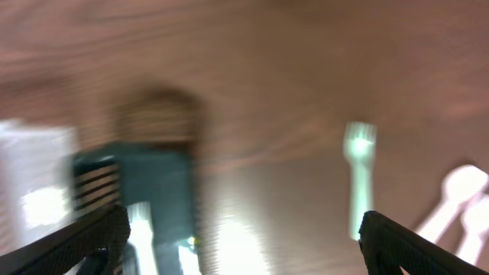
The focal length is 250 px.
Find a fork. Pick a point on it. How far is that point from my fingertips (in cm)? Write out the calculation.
Where the fingertips would meet: pixel (241, 227), depth ≈ 9.5 cm
Fork: pixel (361, 133), depth ≈ 32.3 cm
Forward = object depth − fingertip depth = 32.3 − 9.5 = 22.8 cm
Right of the fingertips ≈ 15.5 cm
Down from the fingertips ≈ -3.9 cm
Total distance = √(forward² + right² + down²) = √(22.8² + 15.5² + (-3.9)²) = 27.8 cm
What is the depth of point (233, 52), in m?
0.321
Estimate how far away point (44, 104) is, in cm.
33.4
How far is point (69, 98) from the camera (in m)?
0.332
